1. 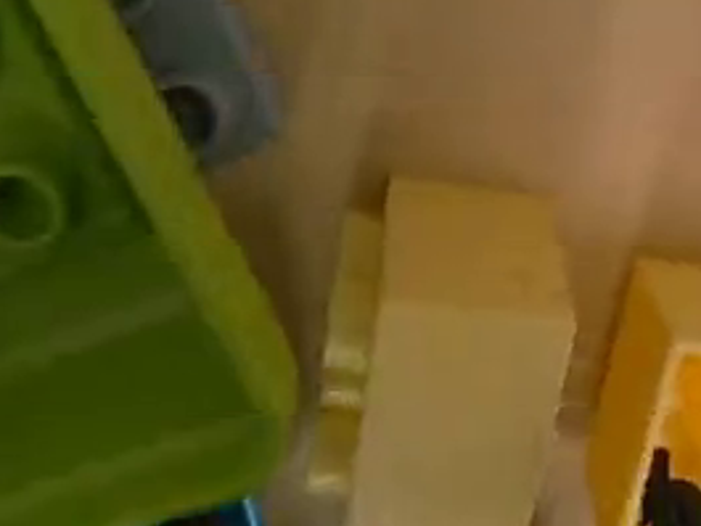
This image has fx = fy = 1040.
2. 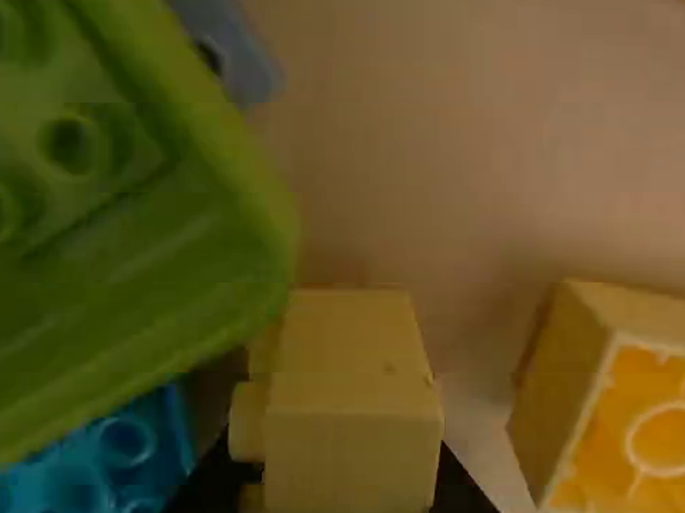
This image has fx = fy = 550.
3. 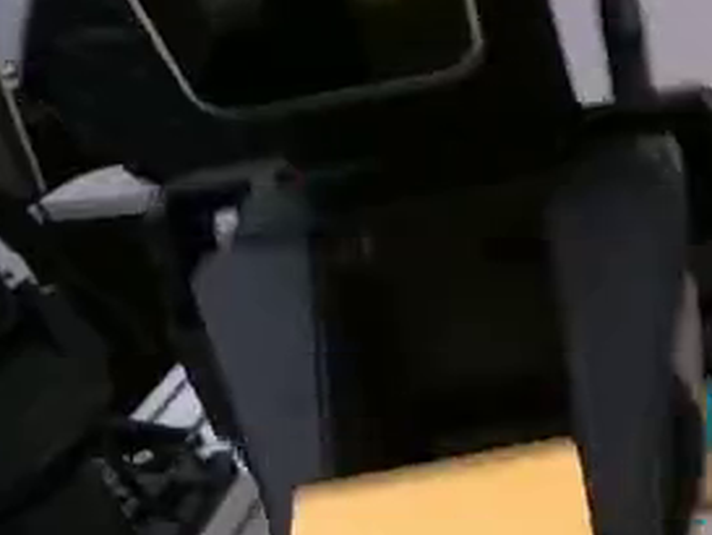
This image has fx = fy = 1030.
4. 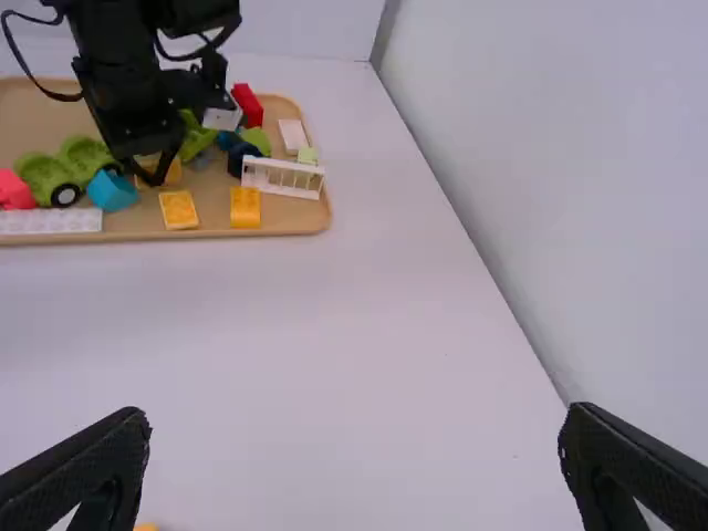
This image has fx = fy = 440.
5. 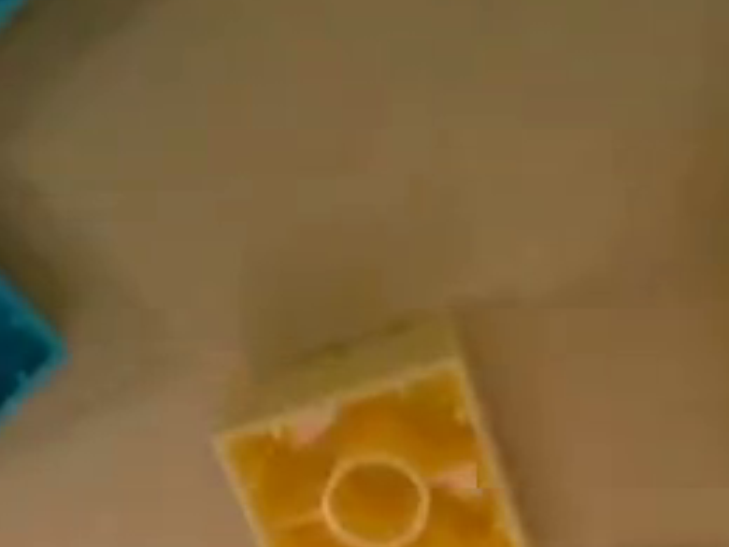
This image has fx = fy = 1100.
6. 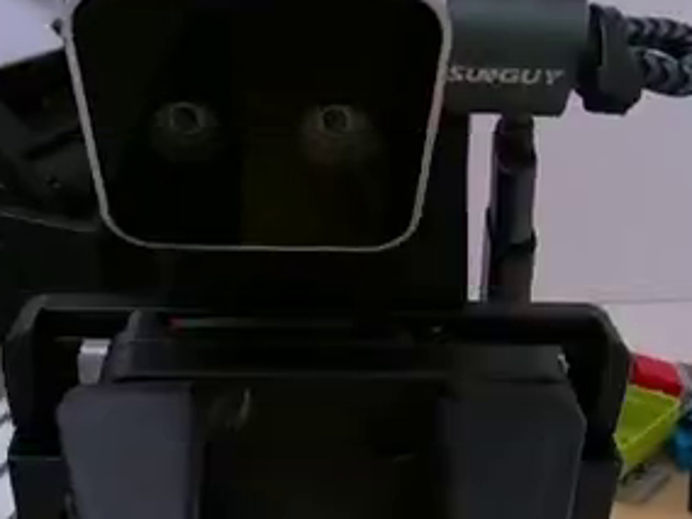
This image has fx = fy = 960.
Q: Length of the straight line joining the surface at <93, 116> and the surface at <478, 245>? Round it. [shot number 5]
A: 5 cm.
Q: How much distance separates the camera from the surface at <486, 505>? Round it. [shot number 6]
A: 12 cm.
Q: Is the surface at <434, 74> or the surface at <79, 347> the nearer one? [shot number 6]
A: The surface at <434, 74>.
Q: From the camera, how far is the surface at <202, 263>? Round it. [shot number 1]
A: 9 cm.
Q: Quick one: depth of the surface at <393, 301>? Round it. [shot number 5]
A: 15 cm.
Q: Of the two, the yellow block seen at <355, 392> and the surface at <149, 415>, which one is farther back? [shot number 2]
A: The surface at <149, 415>.
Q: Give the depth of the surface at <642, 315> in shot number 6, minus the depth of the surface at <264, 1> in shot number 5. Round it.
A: 63 cm.
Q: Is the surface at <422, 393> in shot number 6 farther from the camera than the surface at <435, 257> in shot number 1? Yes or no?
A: Yes.
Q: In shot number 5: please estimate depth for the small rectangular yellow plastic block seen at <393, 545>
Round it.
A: 14 cm.
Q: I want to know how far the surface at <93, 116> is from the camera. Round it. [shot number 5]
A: 15 cm.
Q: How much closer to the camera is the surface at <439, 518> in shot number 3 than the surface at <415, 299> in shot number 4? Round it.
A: 38 cm.
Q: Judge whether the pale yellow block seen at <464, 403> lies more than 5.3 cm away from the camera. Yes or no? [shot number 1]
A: Yes.
